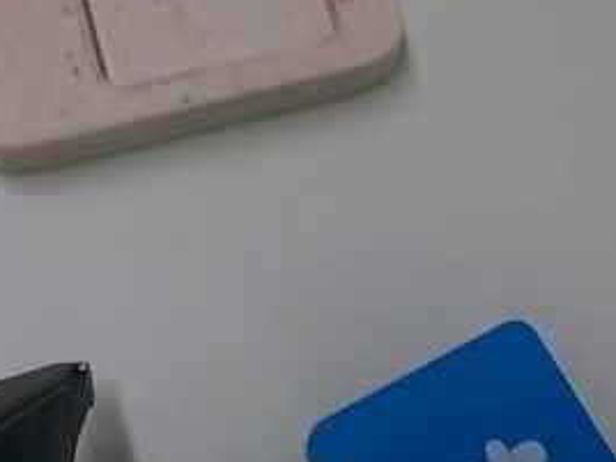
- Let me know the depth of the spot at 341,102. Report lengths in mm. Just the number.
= 135
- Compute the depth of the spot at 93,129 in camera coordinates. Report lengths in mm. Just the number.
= 124
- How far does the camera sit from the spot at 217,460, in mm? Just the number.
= 112
